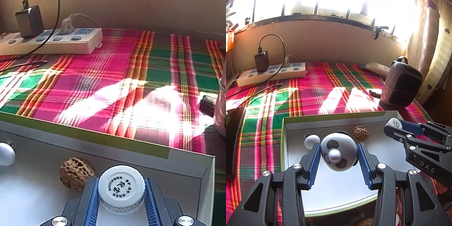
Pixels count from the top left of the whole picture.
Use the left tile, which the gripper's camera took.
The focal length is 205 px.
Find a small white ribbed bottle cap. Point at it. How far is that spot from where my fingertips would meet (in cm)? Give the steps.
Where the fingertips would meet: pixel (121, 187), depth ≈ 12.9 cm
Small white ribbed bottle cap: pixel (121, 191), depth ≈ 10.9 cm
Forward = object depth - fingertip depth = 10.9 - 12.9 = -2.0 cm
Right of the fingertips ≈ 0.0 cm
Down from the fingertips ≈ -0.4 cm
Total distance = √(forward² + right² + down²) = √((-2.0)² + 0.0² + (-0.4)²) = 2.0 cm
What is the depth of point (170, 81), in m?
0.280
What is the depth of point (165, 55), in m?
0.336
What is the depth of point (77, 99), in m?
0.259
